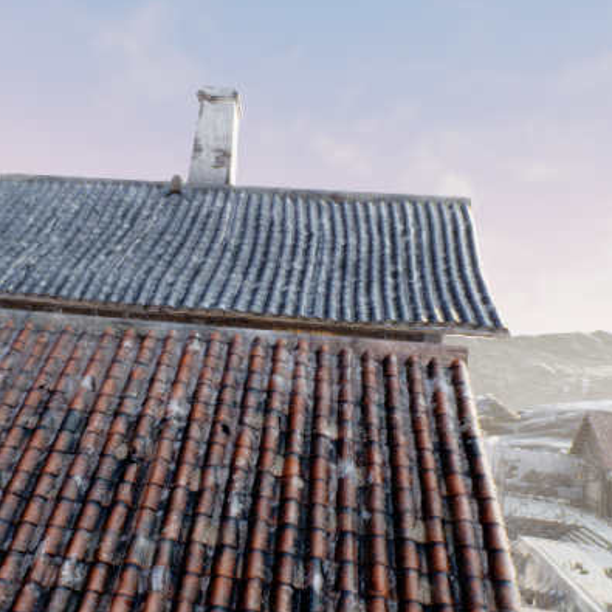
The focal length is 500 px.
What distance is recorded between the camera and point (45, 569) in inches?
124

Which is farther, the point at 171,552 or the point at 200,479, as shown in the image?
the point at 200,479

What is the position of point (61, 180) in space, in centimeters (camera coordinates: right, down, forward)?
(-550, -279, 1075)

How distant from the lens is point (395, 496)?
383cm

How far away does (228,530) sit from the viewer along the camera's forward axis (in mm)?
3465

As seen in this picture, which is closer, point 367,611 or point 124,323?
point 367,611

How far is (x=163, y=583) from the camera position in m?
3.18

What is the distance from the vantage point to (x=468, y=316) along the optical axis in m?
8.13

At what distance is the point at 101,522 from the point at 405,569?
2.22 metres

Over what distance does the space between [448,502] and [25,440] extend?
348 cm

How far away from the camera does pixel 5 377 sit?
4354 millimetres

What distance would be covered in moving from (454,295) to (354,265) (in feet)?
5.96

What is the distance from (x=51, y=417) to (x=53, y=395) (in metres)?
0.23

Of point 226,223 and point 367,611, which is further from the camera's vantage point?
point 226,223

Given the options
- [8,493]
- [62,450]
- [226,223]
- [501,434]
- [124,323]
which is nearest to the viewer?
[8,493]

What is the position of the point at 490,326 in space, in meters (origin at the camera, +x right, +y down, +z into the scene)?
(2.80, 0.34, 8.05)

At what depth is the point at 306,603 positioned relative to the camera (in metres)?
3.19

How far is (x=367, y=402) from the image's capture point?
14.7 ft

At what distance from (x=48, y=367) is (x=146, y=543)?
203 centimetres

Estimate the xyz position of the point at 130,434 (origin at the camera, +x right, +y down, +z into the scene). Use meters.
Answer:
(-1.50, 1.10, 4.03)

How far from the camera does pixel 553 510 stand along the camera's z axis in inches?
1191

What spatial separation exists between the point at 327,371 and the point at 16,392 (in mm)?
2892

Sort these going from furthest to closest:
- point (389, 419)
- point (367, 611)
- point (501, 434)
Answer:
point (501, 434) → point (389, 419) → point (367, 611)
